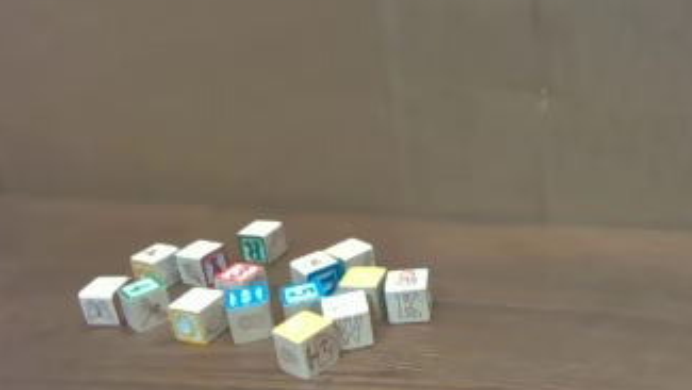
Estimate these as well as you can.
### Let me know the depth of the surface at column 52, row 103. [cm]
95.6 cm

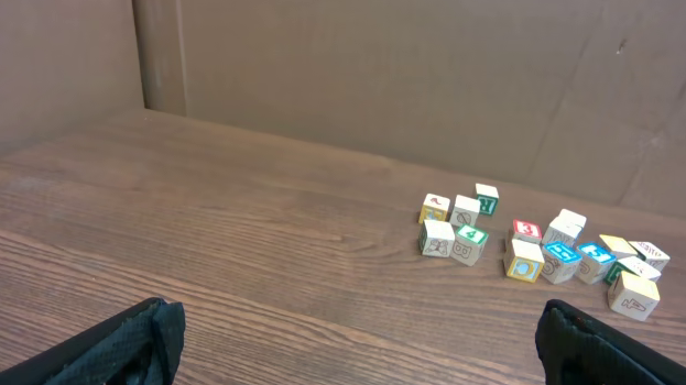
### Let me know the depth of the surface at column 1, row 164. [cm]
46.4 cm

